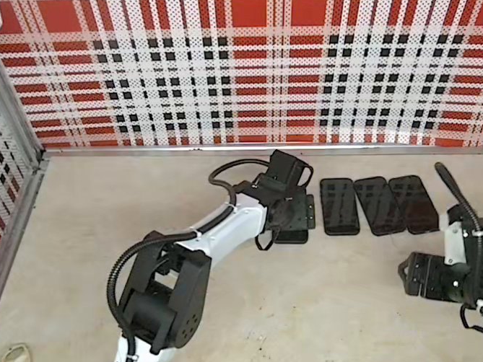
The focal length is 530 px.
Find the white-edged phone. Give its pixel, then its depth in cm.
(414, 200), 115.7 cm
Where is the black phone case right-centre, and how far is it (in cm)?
(377, 199), 112.1 cm
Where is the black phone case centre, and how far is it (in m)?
(338, 195), 1.131 m
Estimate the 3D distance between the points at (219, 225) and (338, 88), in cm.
57.8
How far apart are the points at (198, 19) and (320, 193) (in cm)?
43.7
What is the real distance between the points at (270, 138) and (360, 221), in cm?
32.1
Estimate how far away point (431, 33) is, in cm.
105.6
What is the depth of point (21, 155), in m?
1.229
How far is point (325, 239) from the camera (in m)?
1.077
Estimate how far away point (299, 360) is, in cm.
91.4
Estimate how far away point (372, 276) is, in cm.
106.9
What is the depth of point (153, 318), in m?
0.651
